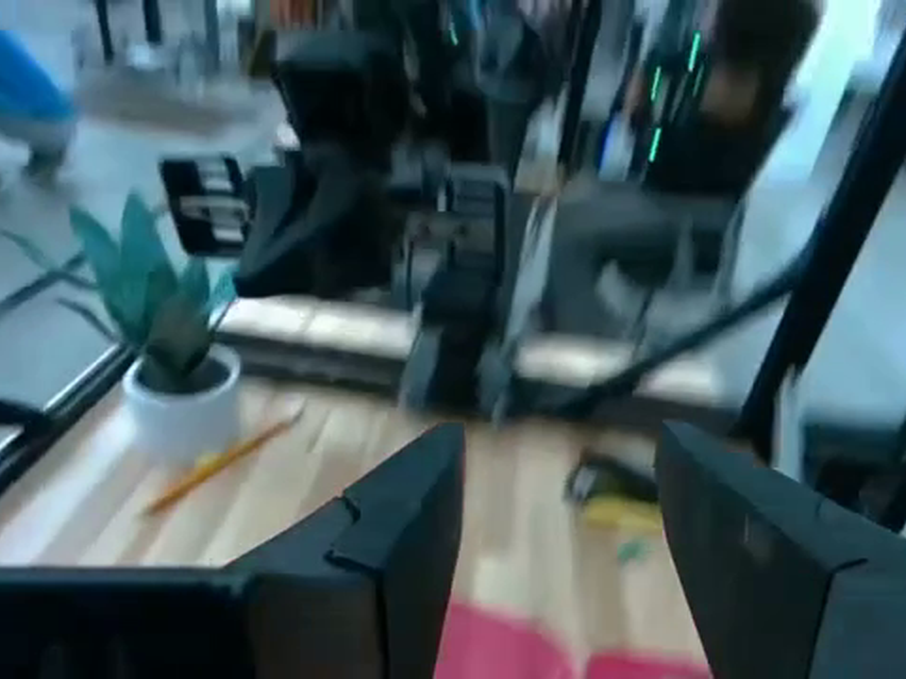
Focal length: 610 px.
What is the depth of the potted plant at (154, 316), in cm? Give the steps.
Actual size ≈ 24.7 cm
Opposite edges: (89, 213), (233, 439)
Apparent size = √((233 − 89)² + (439 − 213)²) = 268 px
Depth = focal length × actual size / apparent size = 610 × 24.7 / 268 = 56.2 cm
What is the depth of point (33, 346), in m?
2.088
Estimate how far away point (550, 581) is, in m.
0.552
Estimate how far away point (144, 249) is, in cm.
54.3
